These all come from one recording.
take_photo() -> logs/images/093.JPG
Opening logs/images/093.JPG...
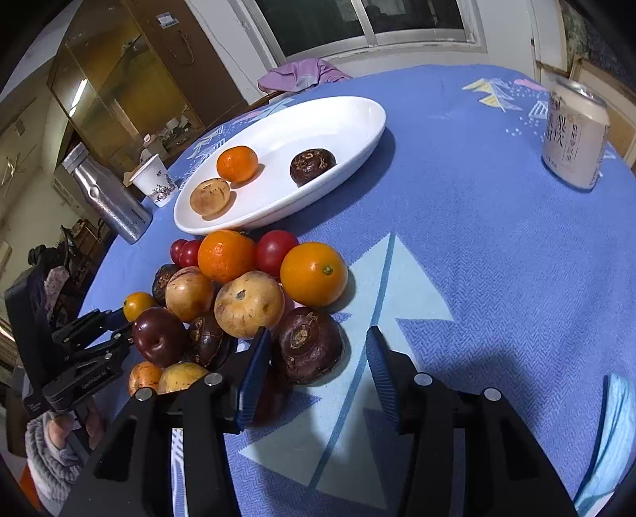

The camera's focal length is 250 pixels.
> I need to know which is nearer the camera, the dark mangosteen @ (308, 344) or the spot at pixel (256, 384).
spot at pixel (256, 384)
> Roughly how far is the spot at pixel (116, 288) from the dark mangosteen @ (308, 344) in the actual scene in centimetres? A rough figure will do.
35
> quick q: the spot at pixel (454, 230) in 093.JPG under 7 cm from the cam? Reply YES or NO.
NO.
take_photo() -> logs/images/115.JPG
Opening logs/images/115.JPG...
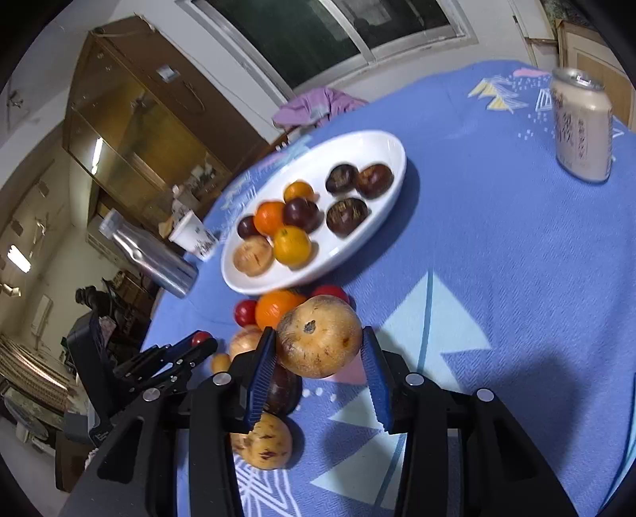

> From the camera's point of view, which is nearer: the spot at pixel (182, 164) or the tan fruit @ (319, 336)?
tan fruit @ (319, 336)
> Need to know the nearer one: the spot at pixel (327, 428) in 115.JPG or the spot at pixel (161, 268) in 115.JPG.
spot at pixel (327, 428) in 115.JPG
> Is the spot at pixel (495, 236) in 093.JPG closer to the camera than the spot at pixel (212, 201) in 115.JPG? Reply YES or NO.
YES.
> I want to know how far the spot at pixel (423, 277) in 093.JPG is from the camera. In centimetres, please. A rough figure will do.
13
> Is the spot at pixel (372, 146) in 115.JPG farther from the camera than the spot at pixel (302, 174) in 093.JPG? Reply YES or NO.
YES.
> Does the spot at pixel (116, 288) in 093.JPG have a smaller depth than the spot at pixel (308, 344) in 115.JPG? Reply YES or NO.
NO.
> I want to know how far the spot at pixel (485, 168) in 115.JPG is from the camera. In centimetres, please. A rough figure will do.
18
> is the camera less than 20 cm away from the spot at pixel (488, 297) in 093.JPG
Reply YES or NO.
YES.
